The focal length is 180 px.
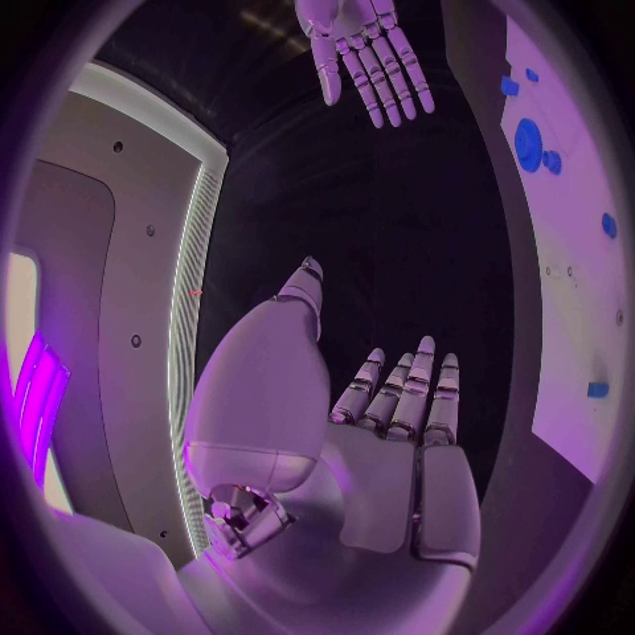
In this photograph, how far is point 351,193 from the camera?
0.617m

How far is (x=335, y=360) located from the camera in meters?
0.628

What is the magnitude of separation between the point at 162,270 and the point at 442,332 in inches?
65.94

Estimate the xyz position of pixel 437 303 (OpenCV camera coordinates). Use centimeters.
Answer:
(34.2, -3.5, 46.0)

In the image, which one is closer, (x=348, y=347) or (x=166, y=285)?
(x=348, y=347)

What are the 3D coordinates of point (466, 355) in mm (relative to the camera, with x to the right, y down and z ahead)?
(413, 83, 404)

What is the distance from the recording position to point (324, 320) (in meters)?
0.652

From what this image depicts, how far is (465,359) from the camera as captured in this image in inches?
15.96

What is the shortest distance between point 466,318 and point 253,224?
104.1 cm

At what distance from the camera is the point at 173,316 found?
1114 millimetres

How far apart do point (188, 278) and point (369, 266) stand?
136.9 cm

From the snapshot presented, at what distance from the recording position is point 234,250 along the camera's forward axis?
1.024 m

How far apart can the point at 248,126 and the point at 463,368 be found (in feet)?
5.768

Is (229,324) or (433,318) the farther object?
(229,324)

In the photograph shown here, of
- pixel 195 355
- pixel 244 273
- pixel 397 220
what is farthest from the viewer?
pixel 195 355

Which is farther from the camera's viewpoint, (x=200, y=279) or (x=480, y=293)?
(x=200, y=279)

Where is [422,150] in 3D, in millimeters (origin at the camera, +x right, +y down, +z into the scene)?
(367, -482, 473)

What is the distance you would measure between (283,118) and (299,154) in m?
0.394

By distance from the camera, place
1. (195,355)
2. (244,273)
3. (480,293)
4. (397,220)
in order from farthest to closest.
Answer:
(195,355), (244,273), (397,220), (480,293)

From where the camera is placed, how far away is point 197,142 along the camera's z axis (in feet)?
3.311

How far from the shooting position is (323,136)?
2.272ft

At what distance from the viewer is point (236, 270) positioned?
0.995m

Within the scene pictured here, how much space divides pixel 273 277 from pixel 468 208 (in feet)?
2.625
